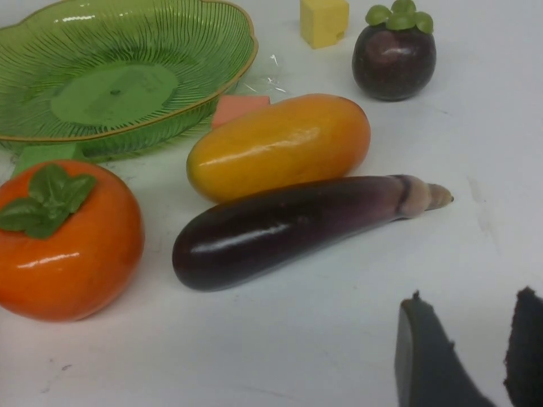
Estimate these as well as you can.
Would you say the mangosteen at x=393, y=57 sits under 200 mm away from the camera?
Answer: No
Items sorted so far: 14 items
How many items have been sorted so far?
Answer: 14 items
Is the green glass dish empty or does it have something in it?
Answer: It is empty.
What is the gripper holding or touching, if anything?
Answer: The gripper isn't holding or touching anything.
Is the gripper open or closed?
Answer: The gripper is open.
